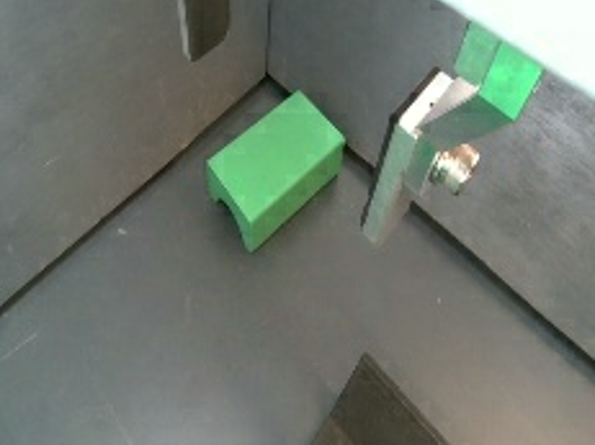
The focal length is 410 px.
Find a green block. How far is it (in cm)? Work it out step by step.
Location: (292, 153)
Edges: (230, 206), (326, 119)
Span in the image = sqrt((326 - 230)^2 + (206 - 119)^2) = 130 px
Physical span: about 10.1 cm
Distance from the camera = focal length * physical span / span in the image = 410 * 10.1 / 130 = 31.9 cm
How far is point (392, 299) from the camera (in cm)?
30.5
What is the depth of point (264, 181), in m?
0.31
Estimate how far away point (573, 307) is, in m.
0.28
